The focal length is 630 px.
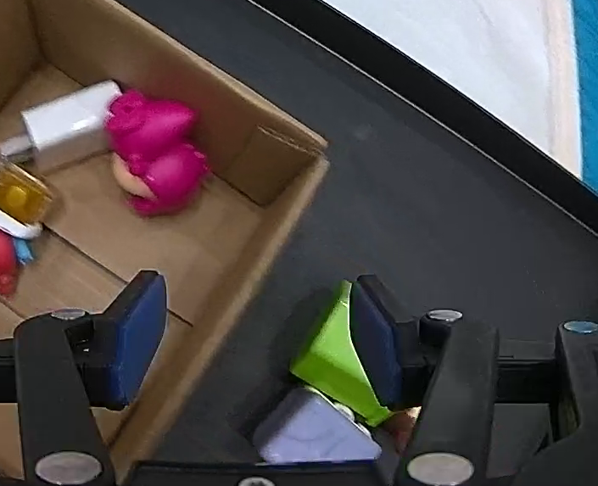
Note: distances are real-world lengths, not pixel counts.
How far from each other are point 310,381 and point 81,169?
154mm

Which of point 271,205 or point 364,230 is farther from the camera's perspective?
point 364,230

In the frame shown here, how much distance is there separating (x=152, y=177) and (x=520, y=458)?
0.861 ft

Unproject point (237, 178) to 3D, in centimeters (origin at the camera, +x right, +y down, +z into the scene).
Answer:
(-3.0, -3.1, 30.2)

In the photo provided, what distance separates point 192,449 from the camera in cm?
31.0

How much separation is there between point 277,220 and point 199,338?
0.182 feet

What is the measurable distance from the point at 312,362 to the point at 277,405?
46 mm

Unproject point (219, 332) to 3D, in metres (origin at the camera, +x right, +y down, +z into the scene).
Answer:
(-0.028, 0.032, 0.222)

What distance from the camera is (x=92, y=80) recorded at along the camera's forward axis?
292mm

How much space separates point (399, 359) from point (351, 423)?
19.9cm

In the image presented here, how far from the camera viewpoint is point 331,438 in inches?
11.09

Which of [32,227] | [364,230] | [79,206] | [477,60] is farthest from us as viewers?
[477,60]

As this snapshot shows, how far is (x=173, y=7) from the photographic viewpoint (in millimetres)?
344

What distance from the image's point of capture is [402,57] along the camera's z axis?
332mm

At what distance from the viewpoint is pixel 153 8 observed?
0.342 m

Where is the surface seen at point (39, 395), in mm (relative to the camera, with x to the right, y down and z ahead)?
(-32, 20, 74)

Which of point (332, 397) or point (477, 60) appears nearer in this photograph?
point (332, 397)

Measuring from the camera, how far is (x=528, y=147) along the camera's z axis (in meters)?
0.341

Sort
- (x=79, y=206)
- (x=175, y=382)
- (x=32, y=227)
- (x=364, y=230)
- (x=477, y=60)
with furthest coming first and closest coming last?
(x=477, y=60) → (x=364, y=230) → (x=79, y=206) → (x=32, y=227) → (x=175, y=382)

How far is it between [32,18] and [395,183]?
0.213 meters

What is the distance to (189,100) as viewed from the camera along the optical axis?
262 mm

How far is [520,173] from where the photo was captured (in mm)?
365
